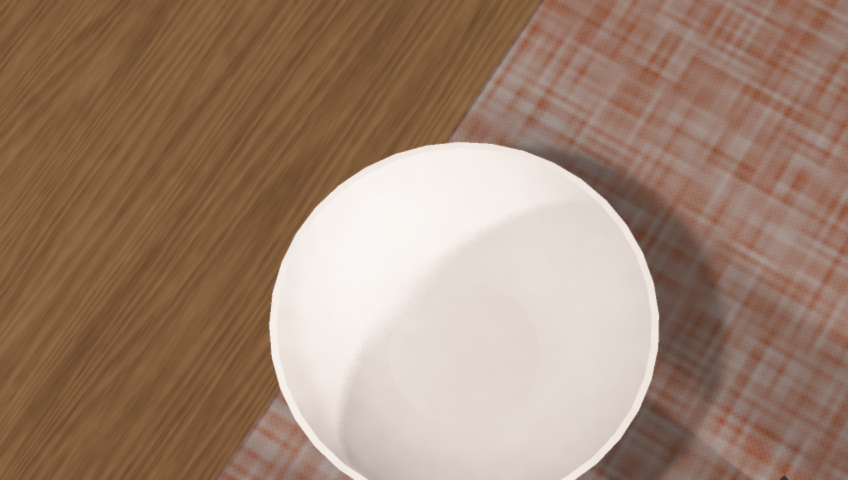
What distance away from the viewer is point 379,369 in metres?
0.781

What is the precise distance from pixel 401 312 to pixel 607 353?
94 millimetres

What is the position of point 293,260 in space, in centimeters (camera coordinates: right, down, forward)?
(-5.5, 0.9, 75.4)

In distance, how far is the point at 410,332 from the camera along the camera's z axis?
31.01 inches

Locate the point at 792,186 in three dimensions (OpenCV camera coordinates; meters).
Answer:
(0.168, -0.024, 0.813)

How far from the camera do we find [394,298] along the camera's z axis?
0.792 meters

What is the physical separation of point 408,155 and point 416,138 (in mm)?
827

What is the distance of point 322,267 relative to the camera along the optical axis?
77.3 cm

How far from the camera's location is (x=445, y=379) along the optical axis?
78.0 cm

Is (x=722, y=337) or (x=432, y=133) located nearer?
(x=722, y=337)

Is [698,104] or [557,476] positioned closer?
[557,476]

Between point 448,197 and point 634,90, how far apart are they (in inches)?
4.36

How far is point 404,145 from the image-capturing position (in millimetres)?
1591

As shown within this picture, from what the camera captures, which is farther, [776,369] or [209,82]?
[209,82]

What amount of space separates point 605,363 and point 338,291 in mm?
120

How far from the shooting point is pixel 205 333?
1532mm

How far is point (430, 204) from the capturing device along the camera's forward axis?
2.586ft
